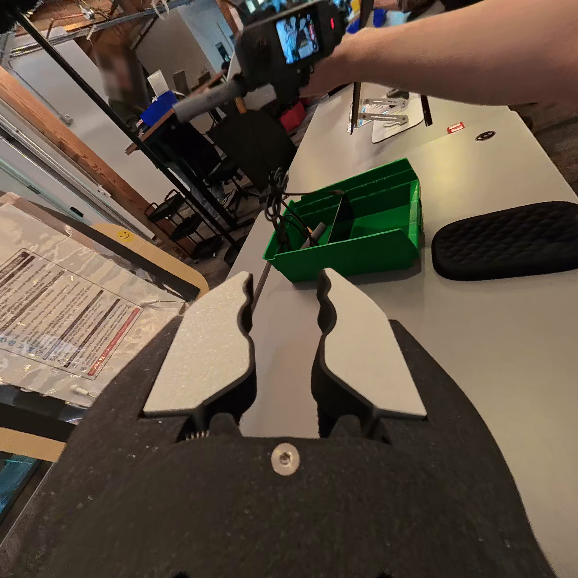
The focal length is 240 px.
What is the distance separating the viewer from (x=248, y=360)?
0.075 metres

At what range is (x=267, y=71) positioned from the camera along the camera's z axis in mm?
251

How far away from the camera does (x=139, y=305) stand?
1.378 ft

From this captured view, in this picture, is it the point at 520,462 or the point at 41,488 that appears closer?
the point at 520,462

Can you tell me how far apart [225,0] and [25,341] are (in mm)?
5204

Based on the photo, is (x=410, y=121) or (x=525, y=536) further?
(x=410, y=121)

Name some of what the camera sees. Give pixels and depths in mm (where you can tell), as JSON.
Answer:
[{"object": "white table", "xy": [469, 359], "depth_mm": 306}, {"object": "green bin", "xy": [344, 259], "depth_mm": 458}, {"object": "hub", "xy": [206, 101], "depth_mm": 349}, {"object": "board", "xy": [62, 315], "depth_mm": 355}, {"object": "cables", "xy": [275, 200]}]

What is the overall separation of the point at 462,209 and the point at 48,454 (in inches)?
29.05

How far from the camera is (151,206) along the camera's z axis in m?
2.688

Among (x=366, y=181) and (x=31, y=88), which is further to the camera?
(x=31, y=88)

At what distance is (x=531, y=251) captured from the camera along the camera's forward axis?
32.9cm

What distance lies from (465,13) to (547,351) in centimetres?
37.2

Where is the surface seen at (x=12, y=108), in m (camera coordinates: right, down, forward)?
(-2.327, -1.517, 2.041)

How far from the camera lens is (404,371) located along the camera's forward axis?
2.86 inches

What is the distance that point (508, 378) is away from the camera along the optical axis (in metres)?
0.276

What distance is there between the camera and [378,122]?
96.1 centimetres

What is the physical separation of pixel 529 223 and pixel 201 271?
2685 mm

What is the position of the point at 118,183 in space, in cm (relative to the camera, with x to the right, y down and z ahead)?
(-180.2, -111.5, 256.2)
